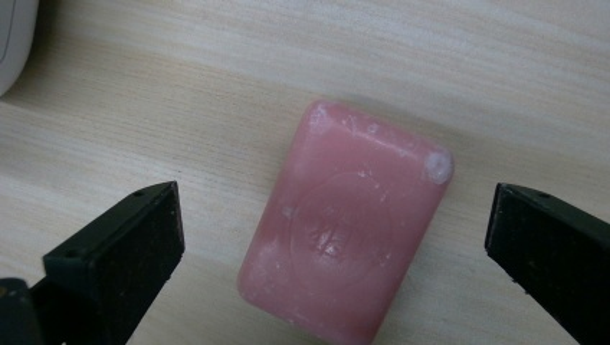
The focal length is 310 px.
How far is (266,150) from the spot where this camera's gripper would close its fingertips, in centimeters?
3.5

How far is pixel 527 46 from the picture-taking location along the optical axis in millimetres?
116

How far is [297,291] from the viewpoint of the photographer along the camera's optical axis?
0.344 feet

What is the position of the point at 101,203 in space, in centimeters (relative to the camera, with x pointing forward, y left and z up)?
(14.4, 9.4, -1.4)

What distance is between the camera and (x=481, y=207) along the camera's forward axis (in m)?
0.123

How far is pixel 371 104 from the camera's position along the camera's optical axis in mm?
125

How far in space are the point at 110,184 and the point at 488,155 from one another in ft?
0.534

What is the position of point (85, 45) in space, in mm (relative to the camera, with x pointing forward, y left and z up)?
(138, 97, 56)

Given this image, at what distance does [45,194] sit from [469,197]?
190 millimetres

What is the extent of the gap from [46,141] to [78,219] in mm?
39

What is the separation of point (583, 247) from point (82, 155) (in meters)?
0.179

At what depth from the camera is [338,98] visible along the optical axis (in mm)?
126

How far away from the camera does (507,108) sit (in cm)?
11.9

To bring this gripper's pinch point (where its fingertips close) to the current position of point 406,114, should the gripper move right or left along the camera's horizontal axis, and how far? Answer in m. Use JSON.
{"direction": "right", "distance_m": 0.031}

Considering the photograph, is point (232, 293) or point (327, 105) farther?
point (232, 293)

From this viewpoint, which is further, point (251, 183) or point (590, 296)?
point (251, 183)

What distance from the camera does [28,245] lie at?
0.495 ft

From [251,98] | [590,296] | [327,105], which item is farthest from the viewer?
[251,98]

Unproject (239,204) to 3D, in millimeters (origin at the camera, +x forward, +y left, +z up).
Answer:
(136, 28, -14)

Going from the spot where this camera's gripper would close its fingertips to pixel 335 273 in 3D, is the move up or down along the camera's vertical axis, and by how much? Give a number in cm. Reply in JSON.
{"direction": "down", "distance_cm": 2.7}

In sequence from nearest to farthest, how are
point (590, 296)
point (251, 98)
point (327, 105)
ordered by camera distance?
1. point (590, 296)
2. point (327, 105)
3. point (251, 98)

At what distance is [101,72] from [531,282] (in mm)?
174

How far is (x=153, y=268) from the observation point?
0.075m

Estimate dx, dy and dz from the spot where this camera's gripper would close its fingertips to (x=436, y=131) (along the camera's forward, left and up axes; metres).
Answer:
(0.010, -0.043, 0.023)

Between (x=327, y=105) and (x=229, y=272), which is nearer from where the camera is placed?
(x=327, y=105)

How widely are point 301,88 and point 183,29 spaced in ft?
0.186

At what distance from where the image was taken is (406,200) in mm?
98
